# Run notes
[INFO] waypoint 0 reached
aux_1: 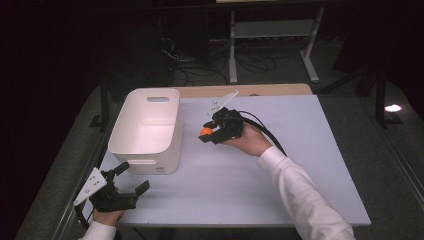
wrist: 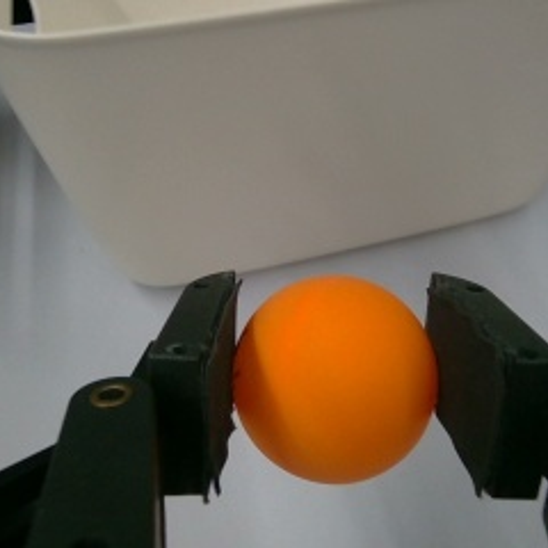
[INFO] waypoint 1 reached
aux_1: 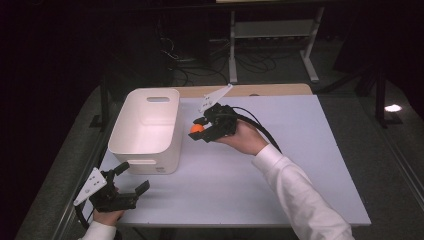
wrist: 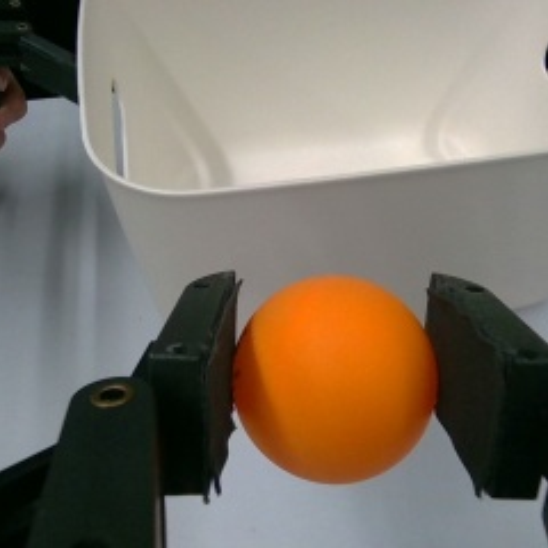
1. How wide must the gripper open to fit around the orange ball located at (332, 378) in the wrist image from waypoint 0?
36 mm
